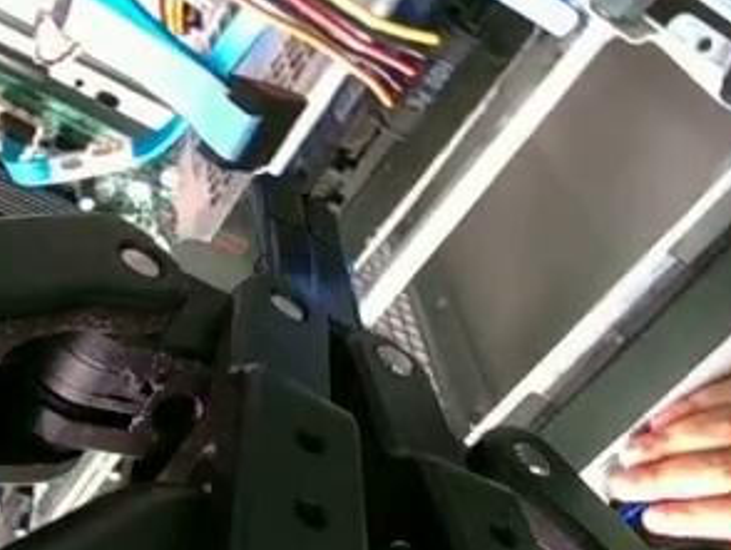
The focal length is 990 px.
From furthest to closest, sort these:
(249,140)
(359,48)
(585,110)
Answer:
1. (585,110)
2. (359,48)
3. (249,140)

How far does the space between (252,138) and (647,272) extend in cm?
11.1

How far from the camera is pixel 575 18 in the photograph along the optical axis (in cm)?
19.5

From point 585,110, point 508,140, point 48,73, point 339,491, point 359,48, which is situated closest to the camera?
point 339,491

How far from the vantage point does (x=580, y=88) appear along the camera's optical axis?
31.6 cm

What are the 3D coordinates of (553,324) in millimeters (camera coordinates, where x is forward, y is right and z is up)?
(279, 50, -14)

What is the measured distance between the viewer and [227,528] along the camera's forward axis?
7.8 cm

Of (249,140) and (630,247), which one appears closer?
(249,140)

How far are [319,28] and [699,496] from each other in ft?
1.177

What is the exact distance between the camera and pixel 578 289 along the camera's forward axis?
27.4 cm

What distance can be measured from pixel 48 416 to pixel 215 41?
0.648 feet

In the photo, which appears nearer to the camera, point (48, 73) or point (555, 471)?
point (555, 471)

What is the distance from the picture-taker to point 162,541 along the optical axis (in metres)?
0.082

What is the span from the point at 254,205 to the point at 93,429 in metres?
0.048

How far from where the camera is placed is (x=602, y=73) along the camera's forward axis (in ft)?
1.008

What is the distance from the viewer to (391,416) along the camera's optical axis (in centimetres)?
11.8

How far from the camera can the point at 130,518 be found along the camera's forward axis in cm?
8.2

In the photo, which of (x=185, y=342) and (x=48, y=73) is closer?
(x=185, y=342)

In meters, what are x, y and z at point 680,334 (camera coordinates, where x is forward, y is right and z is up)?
(0.230, 0.068, -0.013)

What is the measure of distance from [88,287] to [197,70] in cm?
5.8

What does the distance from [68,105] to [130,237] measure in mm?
246

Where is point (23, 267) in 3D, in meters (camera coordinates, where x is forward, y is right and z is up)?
(0.098, -0.035, 0.001)

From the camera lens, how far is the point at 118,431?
110 millimetres
